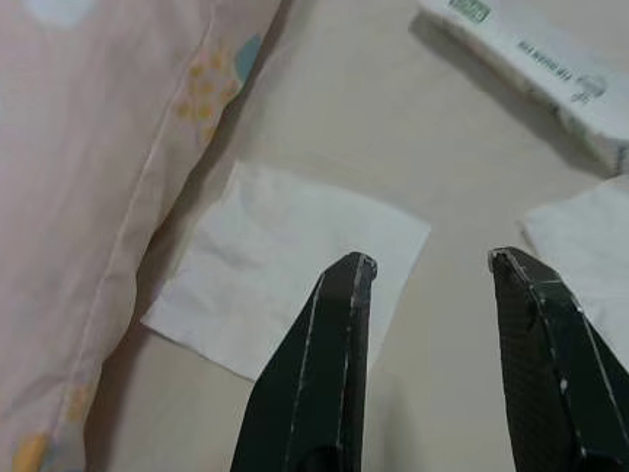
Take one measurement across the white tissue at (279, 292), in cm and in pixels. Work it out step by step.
Physical span ≈ 9.5 cm
Opposite edges: (243, 374), (327, 187)
Apparent span = √((327 - 243)² + (374 - 187)²) = 205 px
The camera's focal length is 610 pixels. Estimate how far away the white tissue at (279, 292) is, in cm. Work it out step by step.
Depth = focal length · physical span / apparent span = 610 · 9.5 / 205 = 28.3 cm
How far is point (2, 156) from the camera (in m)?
0.20
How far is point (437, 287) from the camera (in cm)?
26.4
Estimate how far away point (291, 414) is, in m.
0.07
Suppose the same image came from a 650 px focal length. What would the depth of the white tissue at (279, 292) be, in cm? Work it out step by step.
Depth = focal length · physical span / apparent span = 650 · 9.5 / 205 = 30.1 cm
